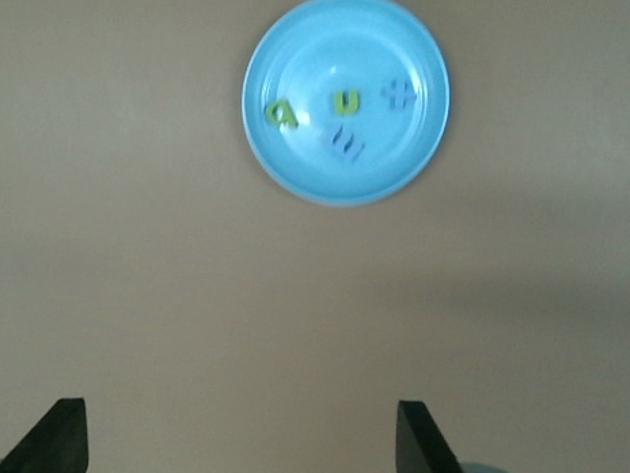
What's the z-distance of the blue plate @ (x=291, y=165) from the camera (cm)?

53.7

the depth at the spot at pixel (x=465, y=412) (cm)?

58.0

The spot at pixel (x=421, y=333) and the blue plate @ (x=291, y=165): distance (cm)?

22.5

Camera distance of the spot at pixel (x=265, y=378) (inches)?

23.1

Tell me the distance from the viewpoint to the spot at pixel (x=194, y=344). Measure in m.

0.584

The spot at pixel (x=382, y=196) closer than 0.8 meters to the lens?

yes

